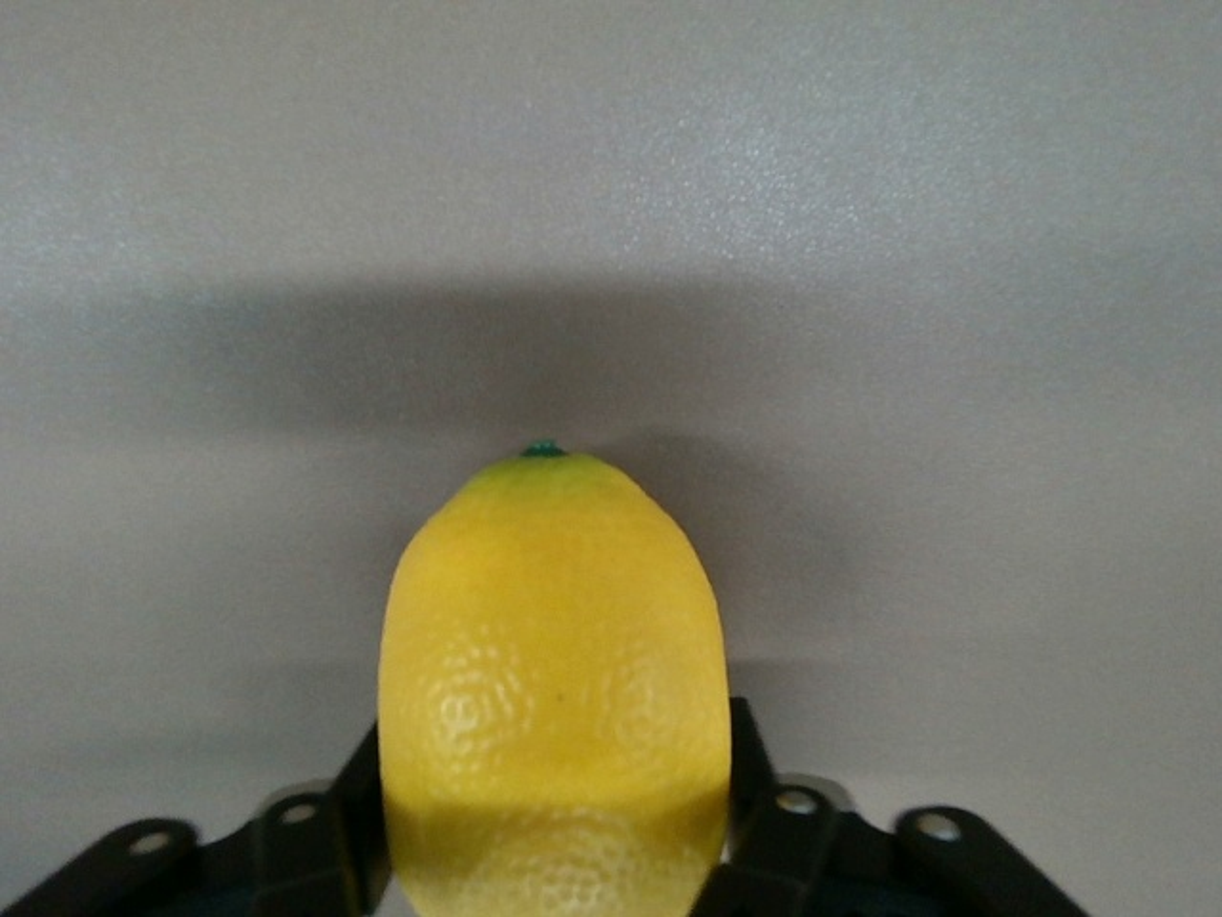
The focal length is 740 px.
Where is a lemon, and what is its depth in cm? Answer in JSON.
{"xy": [554, 707], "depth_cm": 10.4}
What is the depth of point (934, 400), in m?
0.145
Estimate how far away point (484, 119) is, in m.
0.134
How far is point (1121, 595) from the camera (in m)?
0.154
